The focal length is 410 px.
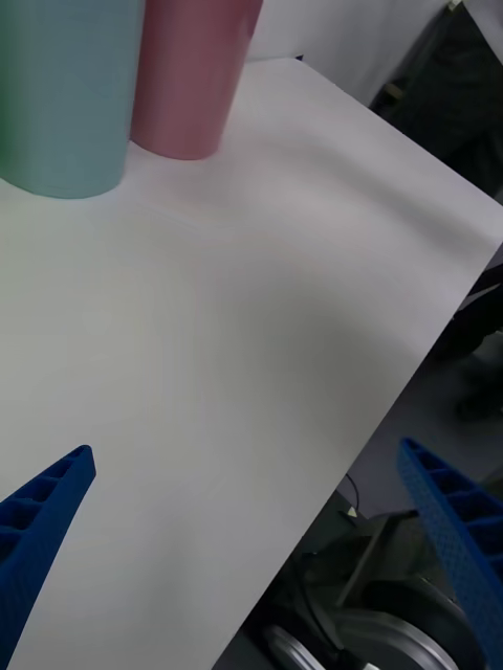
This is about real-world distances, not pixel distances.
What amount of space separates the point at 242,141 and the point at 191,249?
0.279 m

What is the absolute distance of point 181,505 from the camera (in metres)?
0.307

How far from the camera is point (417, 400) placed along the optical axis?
1.626 meters

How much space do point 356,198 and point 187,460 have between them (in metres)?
0.517

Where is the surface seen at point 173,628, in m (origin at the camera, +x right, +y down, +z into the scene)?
(-0.049, 0.187, 0.261)

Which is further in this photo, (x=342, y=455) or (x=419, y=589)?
(x=419, y=589)

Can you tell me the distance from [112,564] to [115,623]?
3.3 centimetres

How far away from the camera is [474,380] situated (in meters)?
1.785

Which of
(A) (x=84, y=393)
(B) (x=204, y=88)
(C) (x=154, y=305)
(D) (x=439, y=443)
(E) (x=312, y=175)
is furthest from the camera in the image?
(D) (x=439, y=443)

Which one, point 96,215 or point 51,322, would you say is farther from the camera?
point 96,215

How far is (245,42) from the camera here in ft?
1.564

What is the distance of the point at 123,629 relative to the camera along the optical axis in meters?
0.253

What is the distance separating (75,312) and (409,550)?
469mm

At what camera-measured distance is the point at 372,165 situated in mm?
756

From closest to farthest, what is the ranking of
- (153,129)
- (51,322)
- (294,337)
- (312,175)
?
(51,322) → (294,337) → (153,129) → (312,175)

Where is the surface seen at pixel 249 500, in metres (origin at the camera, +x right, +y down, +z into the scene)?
(0.000, 0.129, 0.324)

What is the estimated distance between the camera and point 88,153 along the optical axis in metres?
0.413

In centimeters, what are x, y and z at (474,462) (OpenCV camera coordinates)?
(83.0, 46.4, 151.5)

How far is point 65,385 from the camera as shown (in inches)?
13.06

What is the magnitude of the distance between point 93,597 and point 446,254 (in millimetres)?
642

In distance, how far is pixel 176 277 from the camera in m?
0.437

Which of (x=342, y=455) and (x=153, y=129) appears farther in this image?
(x=153, y=129)

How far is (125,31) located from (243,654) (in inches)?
38.38
